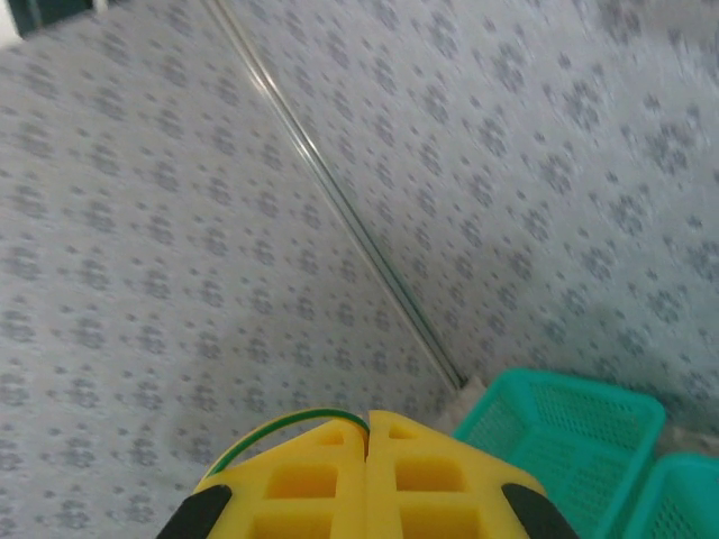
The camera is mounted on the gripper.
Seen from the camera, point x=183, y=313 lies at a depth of 0.711 m.
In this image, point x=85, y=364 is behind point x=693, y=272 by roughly 0.178 m.
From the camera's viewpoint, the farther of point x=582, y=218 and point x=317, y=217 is point x=317, y=217.
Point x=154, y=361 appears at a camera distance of 0.687 m.
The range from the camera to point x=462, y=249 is 0.712 m.
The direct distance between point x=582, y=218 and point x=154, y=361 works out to 0.645 m.
